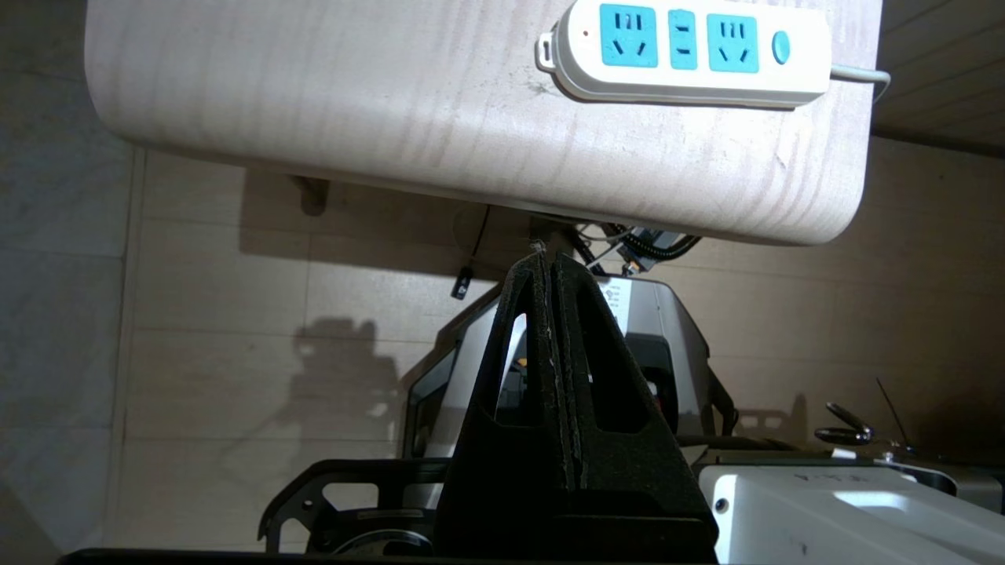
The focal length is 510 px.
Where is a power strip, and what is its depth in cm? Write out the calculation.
Pixel: (681, 52)
Edge pixels: (536, 45), (830, 57)
Apparent size = sqrt((830 - 536)^2 + (57 - 45)^2) = 294 px
Physical size ≈ 18.0 cm
Distance from the camera = focal length * physical size / apparent size = 510 * 18.0 / 294 = 31.2 cm
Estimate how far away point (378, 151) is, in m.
0.290
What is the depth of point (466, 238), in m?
1.114
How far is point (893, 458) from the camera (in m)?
0.475
